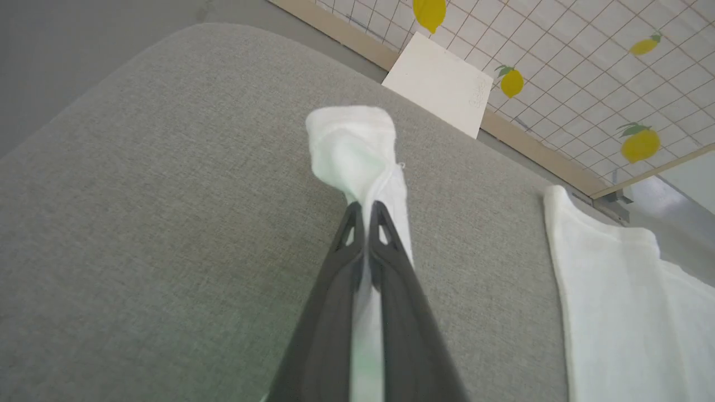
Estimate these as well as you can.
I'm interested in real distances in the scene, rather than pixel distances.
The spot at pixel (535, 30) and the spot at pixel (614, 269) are 54.1 centimeters apart.
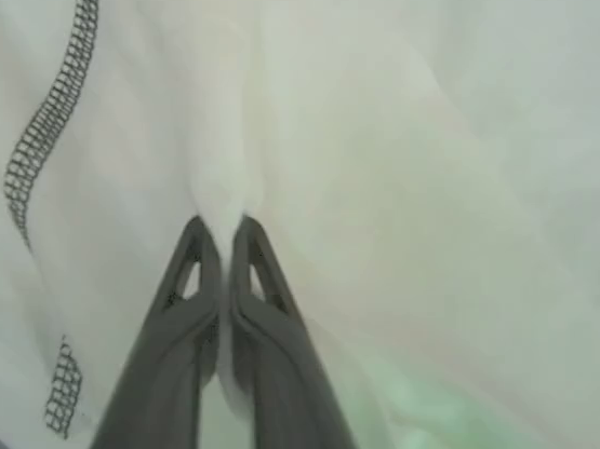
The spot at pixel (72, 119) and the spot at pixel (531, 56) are 9.8 centimeters apart.
